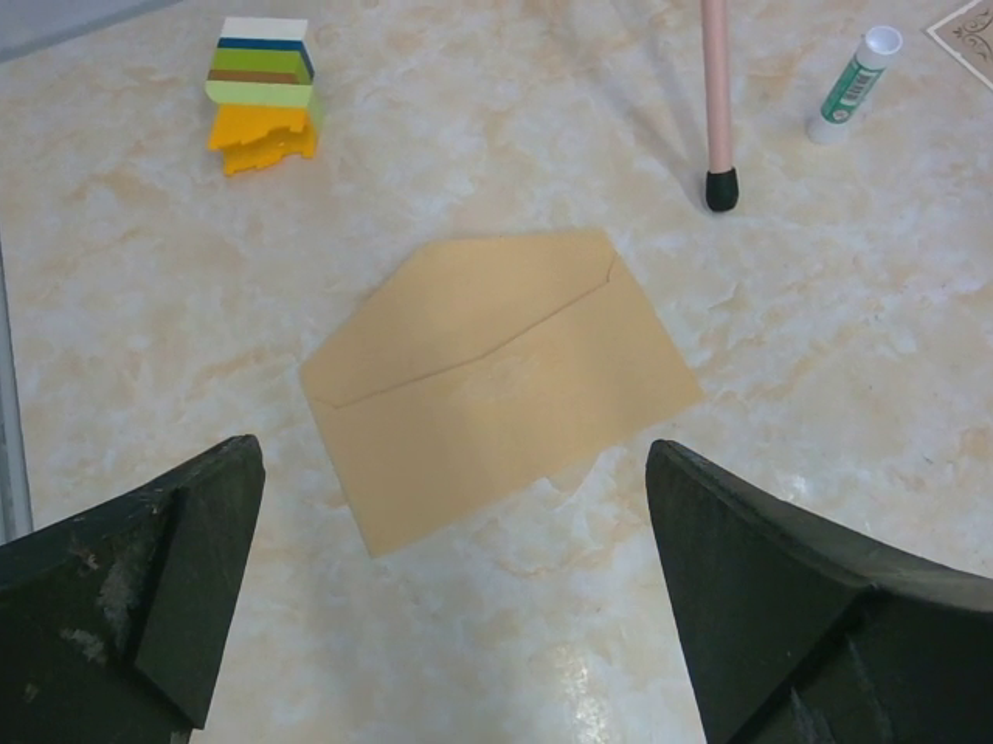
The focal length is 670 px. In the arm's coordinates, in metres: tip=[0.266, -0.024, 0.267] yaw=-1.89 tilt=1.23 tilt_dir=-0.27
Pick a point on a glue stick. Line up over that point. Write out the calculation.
Glue stick: at (883, 42)
Spot straight below the gripper: (501, 561)
Gap right in the image ≈ 0.224 m
Gap up in the image ≈ 0.272 m
Image right, in the arm's axes = (cos(yaw), sin(yaw)) = (cos(-1.89), sin(-1.89)) = (-0.314, -0.949)
Image up, in the arm's axes = (-sin(yaw), cos(yaw)) = (0.949, -0.314)
Move = gap right * image right + gap up * image up = 0.224 * (-0.314, -0.949) + 0.272 * (0.949, -0.314) = (0.188, -0.298) m
Goal = tip + move = (0.266, -0.024) + (0.188, -0.298) = (0.454, -0.322) m
Distance to move = sqrt(0.188^2 + (-0.298)^2) = 0.352 m
Already lined up (within 0.02 m)? 0.352 >= 0.02, so no
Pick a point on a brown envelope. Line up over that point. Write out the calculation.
Brown envelope: at (503, 365)
Spot straight below the gripper: (501, 561)
Gap right in the image ≈ 0.003 m
Gap up in the image ≈ 0.117 m
Image right, in the arm's axes = (cos(yaw), sin(yaw)) = (cos(-1.89), sin(-1.89)) = (-0.314, -0.949)
Image up, in the arm's axes = (-sin(yaw), cos(yaw)) = (0.949, -0.314)
Move = gap right * image right + gap up * image up = 0.003 * (-0.314, -0.949) + 0.117 * (0.949, -0.314) = (0.110, -0.040) m
Goal = tip + move = (0.266, -0.024) + (0.110, -0.040) = (0.376, -0.064) m
Distance to move = sqrt(0.110^2 + (-0.040)^2) = 0.117 m
Already lined up (within 0.02 m)? 0.117 >= 0.02, so no
